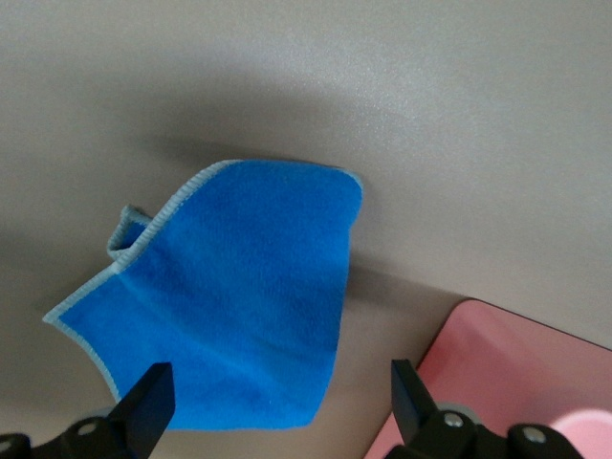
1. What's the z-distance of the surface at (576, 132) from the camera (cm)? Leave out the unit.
19.5
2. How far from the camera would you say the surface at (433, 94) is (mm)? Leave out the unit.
187
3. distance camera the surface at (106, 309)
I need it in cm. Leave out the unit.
21.4
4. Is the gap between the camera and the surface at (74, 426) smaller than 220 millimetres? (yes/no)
Yes.
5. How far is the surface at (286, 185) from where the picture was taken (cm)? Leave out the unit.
18.5
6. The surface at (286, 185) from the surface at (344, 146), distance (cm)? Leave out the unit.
3.8
